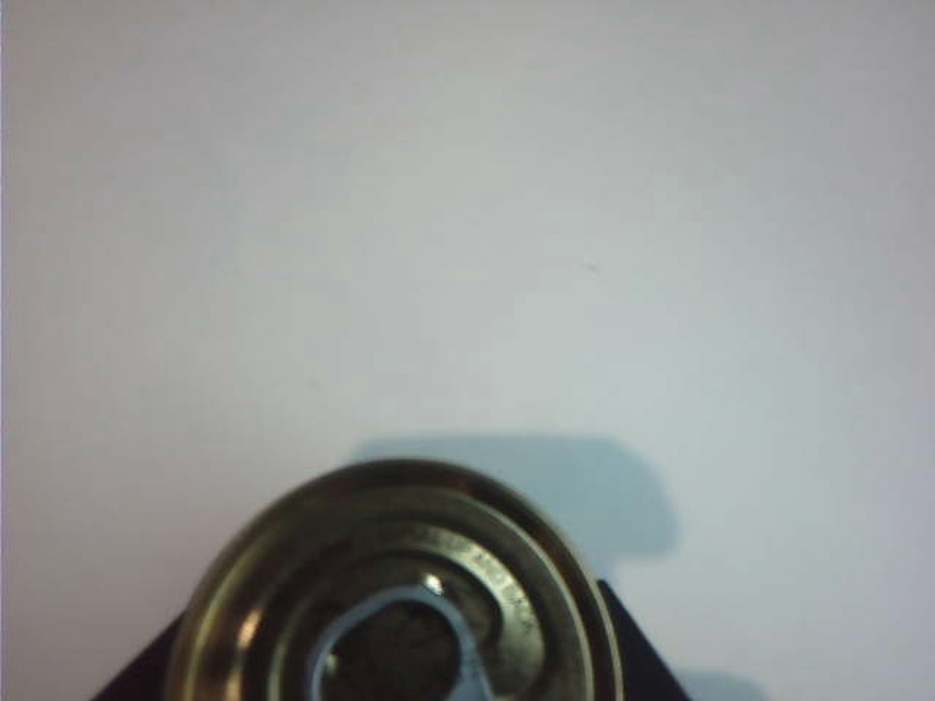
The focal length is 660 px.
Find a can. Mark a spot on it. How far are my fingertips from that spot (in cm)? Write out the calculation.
Where the fingertips would meet: at (413, 607), depth ≈ 9.6 cm
Can: at (449, 580), depth ≈ 8.4 cm
Forward = object depth − fingertip depth = 8.4 − 9.6 = -1.2 cm
Right of the fingertips ≈ 0.6 cm
Down from the fingertips ≈ -0.8 cm
Distance = √(forward² + right² + down²) = √((-1.2)² + 0.6² + (-0.8)²) = 1.6 cm
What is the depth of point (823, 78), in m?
0.217
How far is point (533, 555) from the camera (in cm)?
8.4
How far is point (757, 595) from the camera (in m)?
0.147
